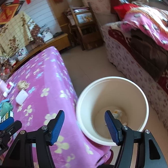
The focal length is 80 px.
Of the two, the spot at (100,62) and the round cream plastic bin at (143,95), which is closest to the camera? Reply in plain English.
The round cream plastic bin at (143,95) is closer to the camera.
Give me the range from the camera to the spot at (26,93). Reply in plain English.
It's roughly 26.1 cm from the lens.
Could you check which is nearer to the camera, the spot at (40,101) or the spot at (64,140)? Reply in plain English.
The spot at (64,140) is the nearer one.
